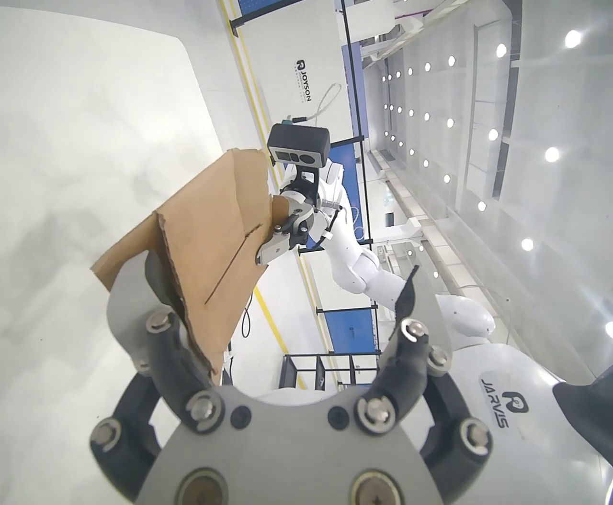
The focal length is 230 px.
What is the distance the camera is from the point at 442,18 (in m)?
4.189

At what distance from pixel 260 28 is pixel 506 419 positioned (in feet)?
10.997

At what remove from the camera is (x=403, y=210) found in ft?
20.799

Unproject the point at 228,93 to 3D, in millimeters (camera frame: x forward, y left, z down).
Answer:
(2036, 591, -1497)

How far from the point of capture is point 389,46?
187.92 inches

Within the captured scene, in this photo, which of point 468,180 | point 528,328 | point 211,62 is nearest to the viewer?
point 211,62

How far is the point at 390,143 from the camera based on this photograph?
6592 mm

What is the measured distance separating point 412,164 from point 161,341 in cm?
778.2

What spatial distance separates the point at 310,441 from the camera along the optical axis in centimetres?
5.3

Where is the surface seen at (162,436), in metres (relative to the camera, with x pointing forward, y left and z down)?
(0.334, 0.201, 0.277)

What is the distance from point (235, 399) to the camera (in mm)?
61

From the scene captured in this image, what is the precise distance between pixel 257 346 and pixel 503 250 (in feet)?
16.526

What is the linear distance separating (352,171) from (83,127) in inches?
122.30

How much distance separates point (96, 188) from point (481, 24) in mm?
6467

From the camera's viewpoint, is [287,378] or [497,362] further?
[287,378]

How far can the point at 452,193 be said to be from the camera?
5.342 meters

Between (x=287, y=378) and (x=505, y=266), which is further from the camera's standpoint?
(x=505, y=266)

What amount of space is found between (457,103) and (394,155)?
216.7 cm

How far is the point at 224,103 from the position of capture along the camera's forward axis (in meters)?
1.940

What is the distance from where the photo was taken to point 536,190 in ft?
11.416

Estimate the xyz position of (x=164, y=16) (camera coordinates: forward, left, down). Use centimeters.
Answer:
(128.9, 80.0, -149.5)

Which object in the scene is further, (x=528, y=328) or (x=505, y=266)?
(x=505, y=266)

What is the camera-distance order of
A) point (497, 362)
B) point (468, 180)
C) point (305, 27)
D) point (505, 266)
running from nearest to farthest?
point (497, 362)
point (305, 27)
point (505, 266)
point (468, 180)
